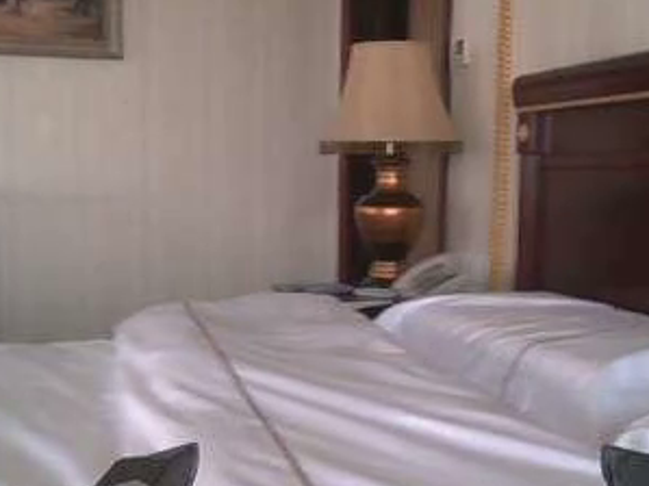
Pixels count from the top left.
(1) Compare pixel (311, 326) with pixel (66, 205): which one is closer to the camera?
Solution: pixel (311, 326)
(2) please estimate depth for pixel (452, 235)
Report lengths in m.
Solution: 2.63
(3) Give me the range from the camera to pixel (491, 239). Report lengths in m.
Solution: 2.35
(4) At what distance from the camera does pixel (100, 408) appear, in m?
Solution: 1.19
(5) Range to pixel (22, 328), in m?
Solution: 3.49
(6) Checking: how far is pixel (46, 122) from my camera right now, in m?
Solution: 3.45
(7) Say how far pixel (491, 239) is from pixel (452, 235). Report lengths in m.
Solution: 0.30
